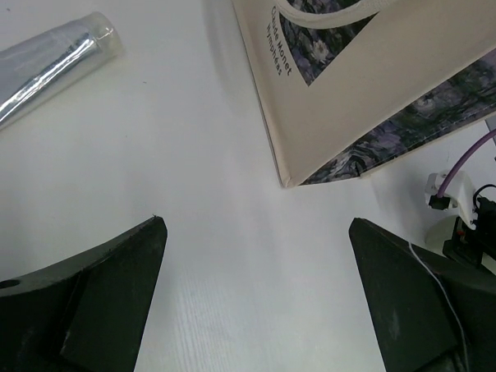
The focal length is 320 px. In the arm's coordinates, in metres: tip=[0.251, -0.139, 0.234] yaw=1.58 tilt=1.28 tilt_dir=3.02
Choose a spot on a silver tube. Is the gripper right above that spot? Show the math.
Silver tube: at (43, 65)
Spot straight below the gripper: (178, 277)
Offset right in the image: about -0.165 m
Offset up in the image: about 0.198 m
Image right, in the arm's axes = (cos(yaw), sin(yaw)) = (cos(1.58), sin(1.58)) = (-0.009, 1.000)
Image up, in the arm's axes = (-sin(yaw), cos(yaw)) = (-1.000, -0.009)
Move = offset right * image right + offset up * image up = -0.165 * (-0.009, 1.000) + 0.198 * (-1.000, -0.009) = (-0.197, -0.167) m
Target = tip + move = (0.251, -0.139) + (-0.197, -0.167) = (0.054, -0.306) m
Length of the move = sqrt((-0.197)^2 + (-0.167)^2) = 0.258 m
Lined up (within 0.02 m)? 0.258 >= 0.02, so no
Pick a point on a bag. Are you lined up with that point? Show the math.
Bag: at (358, 93)
Spot straight below the gripper: (178, 277)
Offset right in the image: about 0.131 m
Offset up in the image: about 0.169 m
Image right, in the arm's axes = (cos(yaw), sin(yaw)) = (cos(1.58), sin(1.58)) = (-0.009, 1.000)
Image up, in the arm's axes = (-sin(yaw), cos(yaw)) = (-1.000, -0.009)
Move = offset right * image right + offset up * image up = 0.131 * (-0.009, 1.000) + 0.169 * (-1.000, -0.009) = (-0.170, 0.129) m
Target = tip + move = (0.251, -0.139) + (-0.170, 0.129) = (0.081, -0.010) m
Length of the move = sqrt((-0.170)^2 + 0.129^2) = 0.213 m
Lined up (within 0.02 m)? 0.213 >= 0.02, so no
